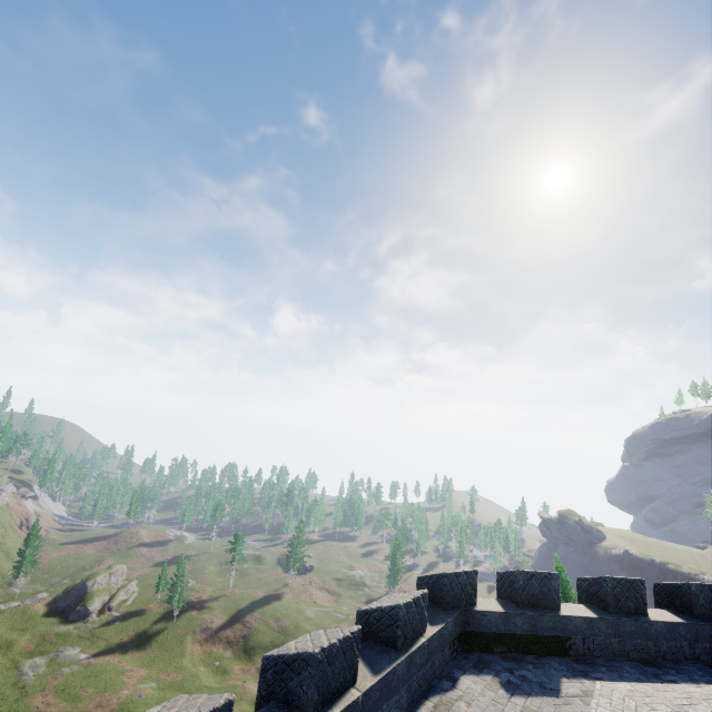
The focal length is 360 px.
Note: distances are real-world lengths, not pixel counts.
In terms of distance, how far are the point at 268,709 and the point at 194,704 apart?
172 cm

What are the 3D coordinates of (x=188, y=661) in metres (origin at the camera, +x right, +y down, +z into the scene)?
(-25.97, 47.37, 55.22)

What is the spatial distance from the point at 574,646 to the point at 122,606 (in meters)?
80.7

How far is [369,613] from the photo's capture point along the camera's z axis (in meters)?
8.38

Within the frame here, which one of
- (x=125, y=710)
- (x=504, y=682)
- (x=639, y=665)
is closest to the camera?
(x=504, y=682)

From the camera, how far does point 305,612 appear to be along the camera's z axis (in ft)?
232

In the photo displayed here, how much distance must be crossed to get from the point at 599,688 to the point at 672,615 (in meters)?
6.88

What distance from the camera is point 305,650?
19.7ft

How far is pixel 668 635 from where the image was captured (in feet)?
35.7

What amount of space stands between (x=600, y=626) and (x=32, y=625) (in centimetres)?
8023

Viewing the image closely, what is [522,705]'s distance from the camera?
809cm

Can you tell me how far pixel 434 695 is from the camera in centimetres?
806

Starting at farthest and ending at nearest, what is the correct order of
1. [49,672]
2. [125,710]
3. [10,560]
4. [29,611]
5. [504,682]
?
1. [10,560]
2. [29,611]
3. [49,672]
4. [125,710]
5. [504,682]

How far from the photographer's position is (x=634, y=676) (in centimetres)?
968

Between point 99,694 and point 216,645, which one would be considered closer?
point 99,694

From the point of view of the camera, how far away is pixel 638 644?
10.7m

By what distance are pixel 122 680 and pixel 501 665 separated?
61.8 metres

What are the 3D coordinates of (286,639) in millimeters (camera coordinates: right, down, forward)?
(-12115, 49334, 62031)

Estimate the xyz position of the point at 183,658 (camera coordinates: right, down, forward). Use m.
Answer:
(-26.95, 47.06, 55.47)

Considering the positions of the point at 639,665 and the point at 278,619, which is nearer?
the point at 639,665

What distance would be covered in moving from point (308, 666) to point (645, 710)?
654cm

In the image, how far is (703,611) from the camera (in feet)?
37.8

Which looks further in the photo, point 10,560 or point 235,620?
point 10,560
